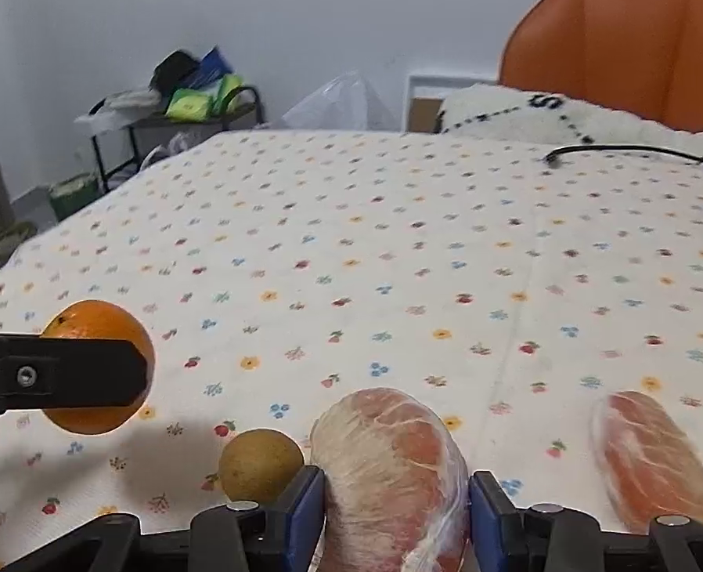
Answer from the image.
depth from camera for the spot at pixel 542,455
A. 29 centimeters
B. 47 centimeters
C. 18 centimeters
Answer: C. 18 centimeters
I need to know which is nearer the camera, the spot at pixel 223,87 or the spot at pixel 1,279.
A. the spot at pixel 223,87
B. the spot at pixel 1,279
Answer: B. the spot at pixel 1,279
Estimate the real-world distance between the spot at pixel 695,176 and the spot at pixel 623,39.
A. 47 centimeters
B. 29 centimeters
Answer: A. 47 centimeters
